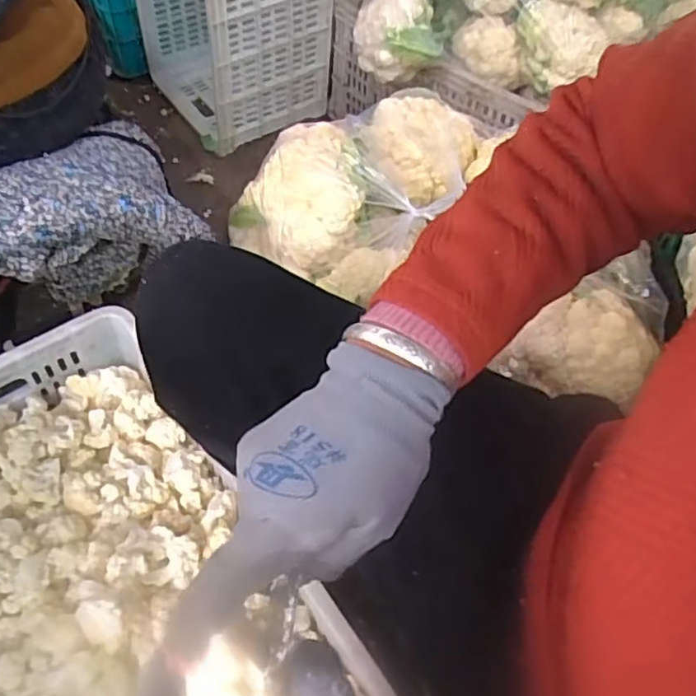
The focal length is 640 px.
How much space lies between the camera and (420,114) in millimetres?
779

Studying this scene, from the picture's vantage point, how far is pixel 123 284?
3.462 ft

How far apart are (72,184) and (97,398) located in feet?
0.80

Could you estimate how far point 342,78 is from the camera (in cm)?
123.8

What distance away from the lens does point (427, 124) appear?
77.5cm

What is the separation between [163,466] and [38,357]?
189mm

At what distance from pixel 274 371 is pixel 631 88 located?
0.28m

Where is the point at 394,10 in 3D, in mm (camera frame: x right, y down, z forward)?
(68, -515, 950)

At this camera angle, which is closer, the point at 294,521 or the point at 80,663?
the point at 294,521

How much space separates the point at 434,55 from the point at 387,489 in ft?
2.83

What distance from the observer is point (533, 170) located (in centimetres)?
34.3

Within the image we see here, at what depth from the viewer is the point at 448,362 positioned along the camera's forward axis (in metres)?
0.32

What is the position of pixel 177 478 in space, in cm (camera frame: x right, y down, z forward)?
(-17.0, 12.6, 62.8)

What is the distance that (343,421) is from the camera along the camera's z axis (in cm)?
30.2

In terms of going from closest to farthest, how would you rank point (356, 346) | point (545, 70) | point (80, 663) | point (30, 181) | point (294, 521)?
point (294, 521)
point (356, 346)
point (80, 663)
point (30, 181)
point (545, 70)

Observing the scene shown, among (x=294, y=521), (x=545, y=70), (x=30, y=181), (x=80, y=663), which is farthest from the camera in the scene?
(x=545, y=70)

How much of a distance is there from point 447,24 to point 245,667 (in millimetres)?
1135

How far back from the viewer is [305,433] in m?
0.30

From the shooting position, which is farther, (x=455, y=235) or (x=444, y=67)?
(x=444, y=67)

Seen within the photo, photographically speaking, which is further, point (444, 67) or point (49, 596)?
point (444, 67)

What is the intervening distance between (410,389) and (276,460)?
0.07 meters

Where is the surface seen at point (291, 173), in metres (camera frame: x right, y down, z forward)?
(-0.064, -0.195, 0.694)

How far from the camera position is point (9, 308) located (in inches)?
39.38
